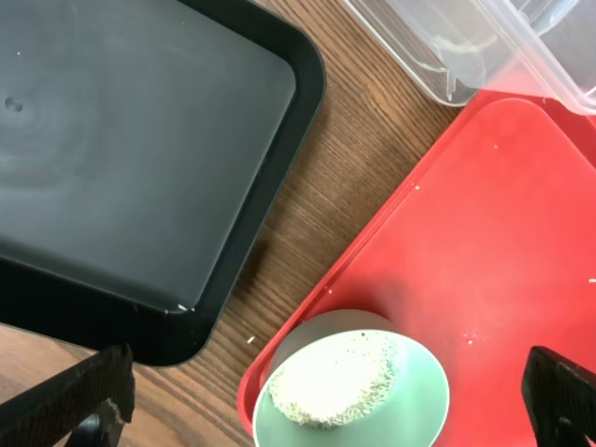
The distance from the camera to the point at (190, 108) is 22.1 cm.
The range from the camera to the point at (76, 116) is 21.7 cm.
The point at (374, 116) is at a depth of 23.3 cm.
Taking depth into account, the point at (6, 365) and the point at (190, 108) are 19.1 cm apart.
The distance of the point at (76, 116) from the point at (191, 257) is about 9.6 cm.
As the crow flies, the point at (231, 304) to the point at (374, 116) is 14.5 cm.
